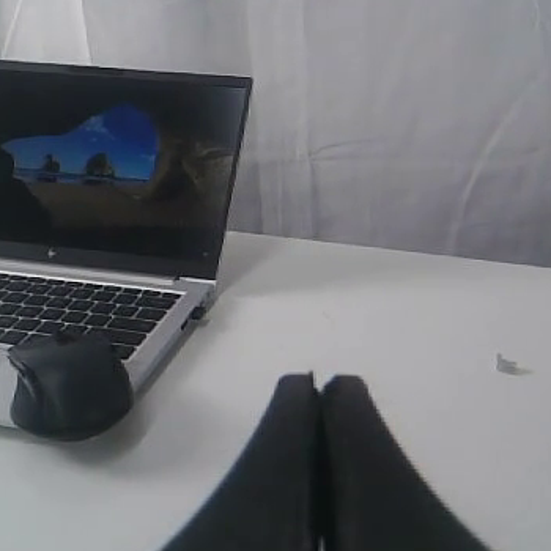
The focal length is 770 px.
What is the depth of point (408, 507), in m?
0.079
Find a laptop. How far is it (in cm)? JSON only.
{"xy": [70, 203], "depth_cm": 69.0}
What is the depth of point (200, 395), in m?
0.517
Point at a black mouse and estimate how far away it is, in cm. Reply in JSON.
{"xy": [73, 388], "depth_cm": 45.5}
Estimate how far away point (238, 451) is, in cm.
46.4
